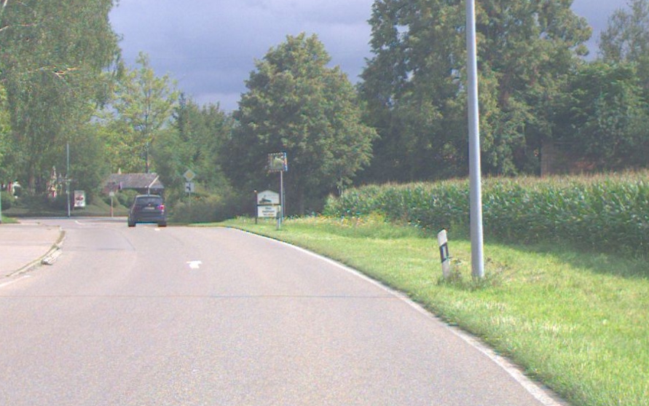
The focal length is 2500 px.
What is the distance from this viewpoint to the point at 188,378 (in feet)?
64.8

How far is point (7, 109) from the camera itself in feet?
252

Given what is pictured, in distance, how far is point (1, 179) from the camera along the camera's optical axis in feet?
261

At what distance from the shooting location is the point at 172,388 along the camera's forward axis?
18918mm

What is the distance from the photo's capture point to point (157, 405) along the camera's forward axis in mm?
17459

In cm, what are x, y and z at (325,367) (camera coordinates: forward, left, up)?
(2095, -1, -137)

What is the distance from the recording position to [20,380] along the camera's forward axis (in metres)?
19.9

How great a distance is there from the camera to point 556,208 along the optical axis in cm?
6799

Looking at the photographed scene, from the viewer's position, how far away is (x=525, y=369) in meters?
20.9

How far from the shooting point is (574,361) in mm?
20344
